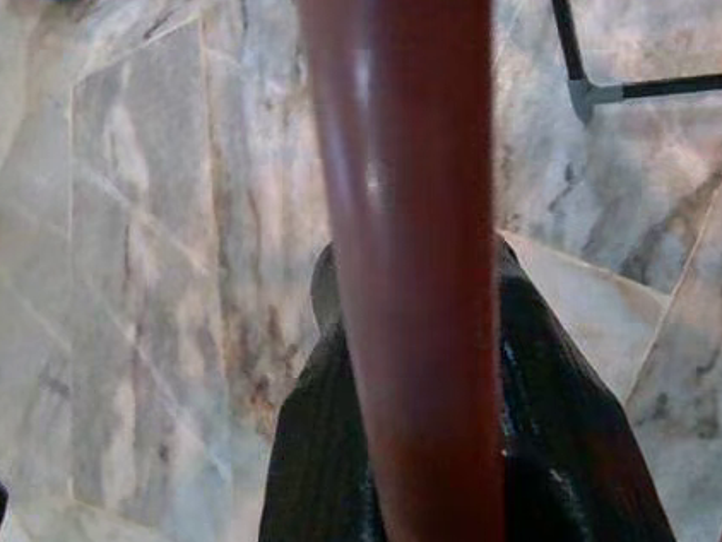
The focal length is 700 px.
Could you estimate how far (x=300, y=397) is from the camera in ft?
0.28

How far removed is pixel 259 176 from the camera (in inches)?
39.84

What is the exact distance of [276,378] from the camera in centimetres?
94.2

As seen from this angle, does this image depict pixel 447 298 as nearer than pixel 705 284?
Yes

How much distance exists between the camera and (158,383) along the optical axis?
1035 millimetres

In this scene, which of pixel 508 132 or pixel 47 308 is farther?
pixel 47 308

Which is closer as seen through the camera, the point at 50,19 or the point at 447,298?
the point at 447,298

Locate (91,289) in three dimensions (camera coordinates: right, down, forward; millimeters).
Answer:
(-438, 30, 1132)

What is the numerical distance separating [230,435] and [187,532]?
0.14 m

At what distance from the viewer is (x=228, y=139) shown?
105.1 centimetres

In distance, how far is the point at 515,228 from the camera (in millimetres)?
820

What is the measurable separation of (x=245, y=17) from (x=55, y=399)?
26.86 inches

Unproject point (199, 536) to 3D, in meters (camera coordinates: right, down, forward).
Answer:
(-0.218, 0.358, 0.956)

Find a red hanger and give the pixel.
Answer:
[392,173]

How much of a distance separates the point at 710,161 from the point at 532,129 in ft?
0.66

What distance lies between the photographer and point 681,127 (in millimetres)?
751

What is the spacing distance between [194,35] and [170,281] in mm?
410

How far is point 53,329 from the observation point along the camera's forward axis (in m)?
1.16
